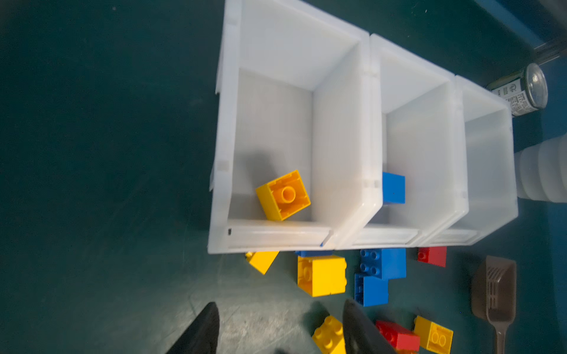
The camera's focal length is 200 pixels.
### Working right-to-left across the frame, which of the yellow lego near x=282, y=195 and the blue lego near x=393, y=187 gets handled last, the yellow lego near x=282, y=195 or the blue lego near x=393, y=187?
The yellow lego.

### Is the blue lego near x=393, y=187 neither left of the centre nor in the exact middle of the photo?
Yes.

